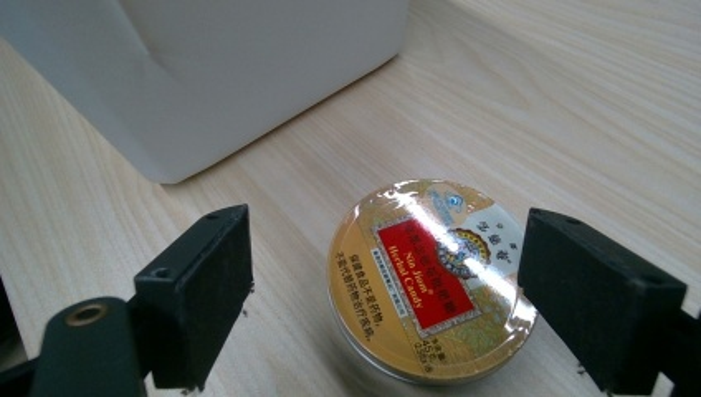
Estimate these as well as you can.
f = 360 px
measured depth of the point at 361,53 = 7.5 in.
candy tin pixel = 430,280
depth to the point at 348,116 = 7.7 in.
